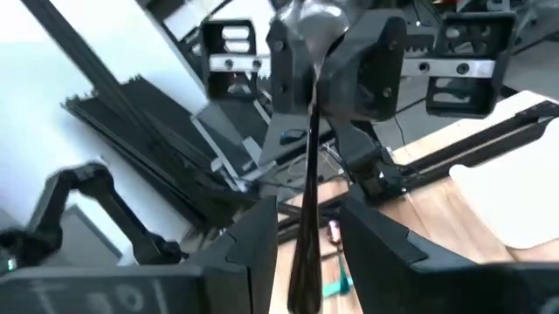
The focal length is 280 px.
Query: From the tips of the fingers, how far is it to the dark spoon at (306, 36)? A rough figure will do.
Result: 10 cm
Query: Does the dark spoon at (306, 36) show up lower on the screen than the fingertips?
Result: no
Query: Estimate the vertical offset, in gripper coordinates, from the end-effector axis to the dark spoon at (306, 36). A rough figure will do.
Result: up 6 cm
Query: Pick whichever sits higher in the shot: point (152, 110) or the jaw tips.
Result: point (152, 110)
